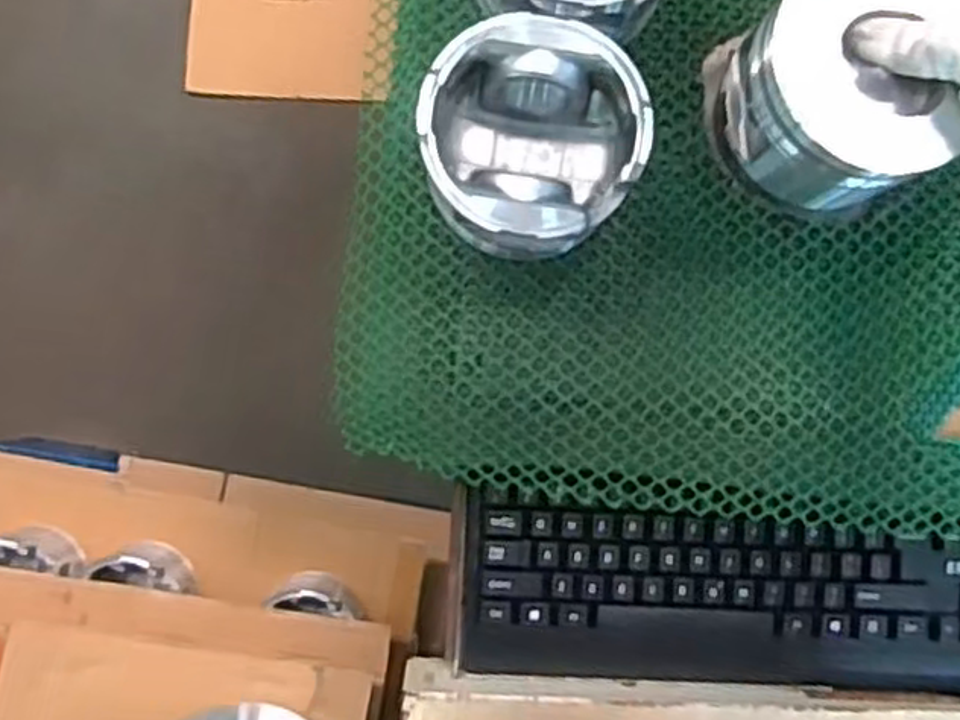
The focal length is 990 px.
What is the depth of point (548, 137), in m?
0.47
